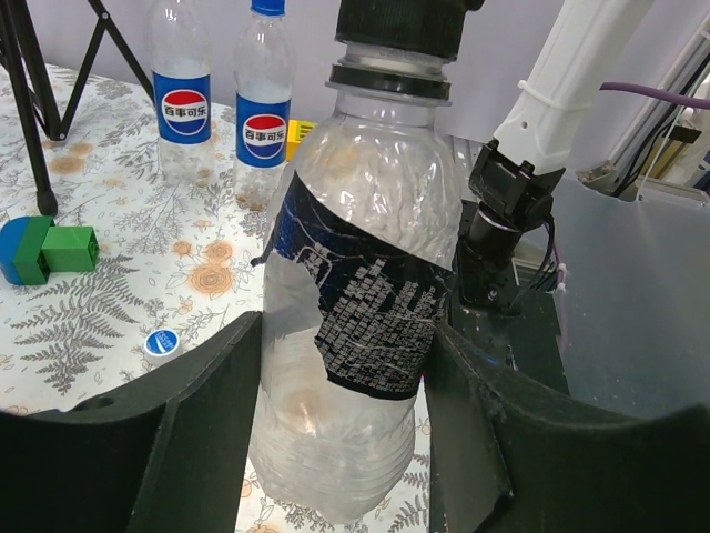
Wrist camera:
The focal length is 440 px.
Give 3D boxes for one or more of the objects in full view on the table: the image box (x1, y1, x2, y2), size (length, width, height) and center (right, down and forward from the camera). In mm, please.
1. green toy block: [12, 217, 54, 285]; [61, 21, 32]; [-303, -14, 407] mm
2. green toy block: [42, 227, 99, 272]; [40, 28, 32]; [-275, -14, 415] mm

